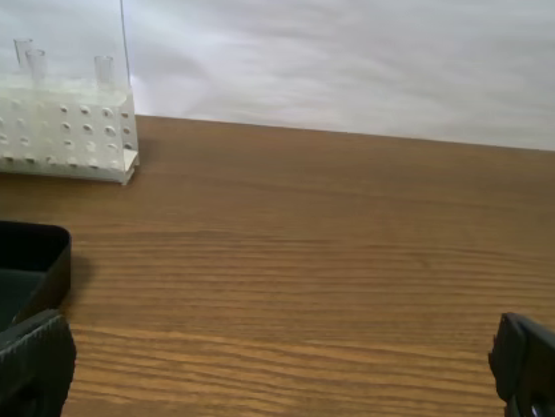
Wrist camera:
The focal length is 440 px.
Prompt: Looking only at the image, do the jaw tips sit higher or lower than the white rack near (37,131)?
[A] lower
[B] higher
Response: A

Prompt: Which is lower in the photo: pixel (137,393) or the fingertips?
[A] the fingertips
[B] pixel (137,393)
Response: B

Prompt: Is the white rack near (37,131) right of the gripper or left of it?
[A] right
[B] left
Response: B

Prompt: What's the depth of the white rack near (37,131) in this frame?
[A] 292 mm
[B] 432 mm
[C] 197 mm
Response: B

